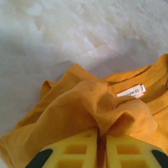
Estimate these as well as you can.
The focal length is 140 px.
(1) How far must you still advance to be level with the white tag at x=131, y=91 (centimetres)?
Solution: about 10.0cm
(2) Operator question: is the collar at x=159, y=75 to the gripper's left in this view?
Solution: no
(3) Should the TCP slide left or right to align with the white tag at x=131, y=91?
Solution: right
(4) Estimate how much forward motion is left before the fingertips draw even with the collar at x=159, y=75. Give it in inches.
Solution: about 4.7in
